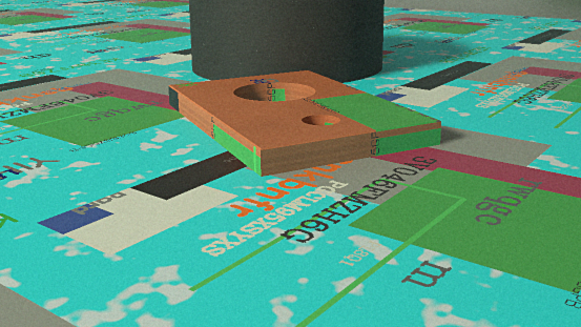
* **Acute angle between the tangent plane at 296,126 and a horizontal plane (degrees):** 1
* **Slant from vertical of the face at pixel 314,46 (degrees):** 0
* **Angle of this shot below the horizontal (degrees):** 20
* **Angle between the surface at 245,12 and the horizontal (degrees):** 90
